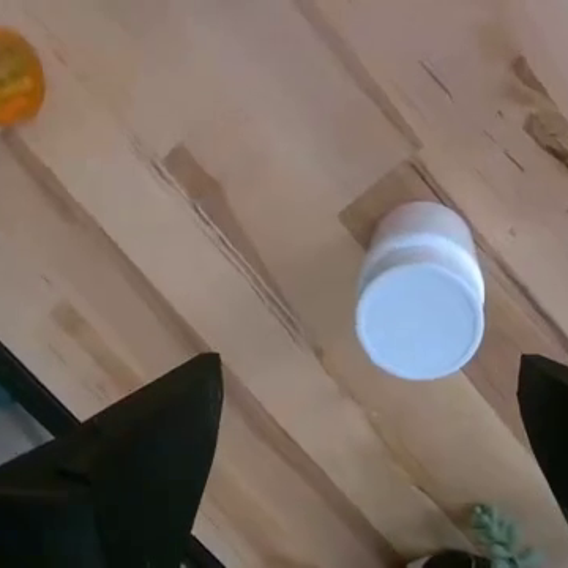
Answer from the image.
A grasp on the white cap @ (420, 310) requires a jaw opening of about 34mm.
